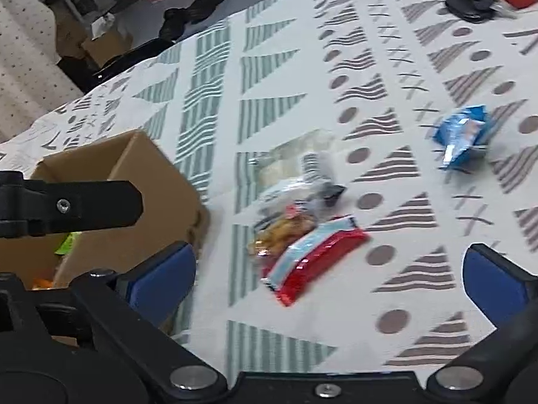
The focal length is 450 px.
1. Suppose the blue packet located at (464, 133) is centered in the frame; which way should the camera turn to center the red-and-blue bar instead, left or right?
left
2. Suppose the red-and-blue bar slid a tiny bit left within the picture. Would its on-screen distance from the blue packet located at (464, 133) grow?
yes
